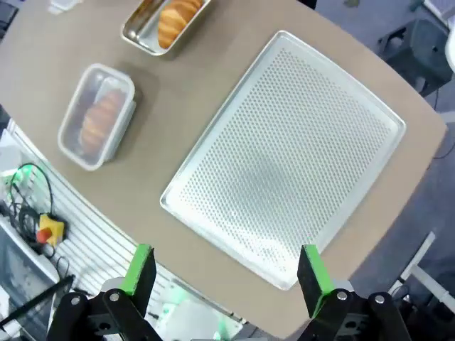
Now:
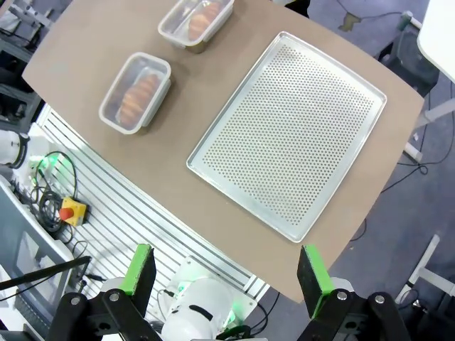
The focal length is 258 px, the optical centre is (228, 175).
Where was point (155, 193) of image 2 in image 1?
[128, 230]
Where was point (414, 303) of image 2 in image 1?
[404, 298]
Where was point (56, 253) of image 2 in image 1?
[41, 270]
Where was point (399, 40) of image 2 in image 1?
[413, 28]
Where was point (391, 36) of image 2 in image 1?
[401, 16]
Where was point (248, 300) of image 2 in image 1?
[233, 323]
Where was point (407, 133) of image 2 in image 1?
[423, 168]
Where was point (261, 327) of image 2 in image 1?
hidden
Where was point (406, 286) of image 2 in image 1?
[397, 282]
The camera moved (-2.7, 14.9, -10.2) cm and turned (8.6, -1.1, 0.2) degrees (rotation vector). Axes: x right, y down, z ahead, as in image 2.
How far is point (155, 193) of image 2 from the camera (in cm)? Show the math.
Match in image 1: (128, 230)
Lens distortion: too large to triangulate
Estimated depth ~ 59.1 cm
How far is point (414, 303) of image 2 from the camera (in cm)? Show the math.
Match in image 1: (404, 298)
Lens distortion: too large to triangulate
Estimated depth ~ 123.3 cm
